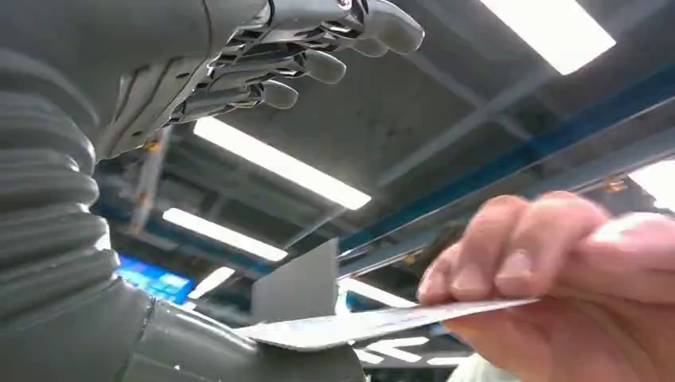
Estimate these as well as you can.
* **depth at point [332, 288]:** 0.503 metres
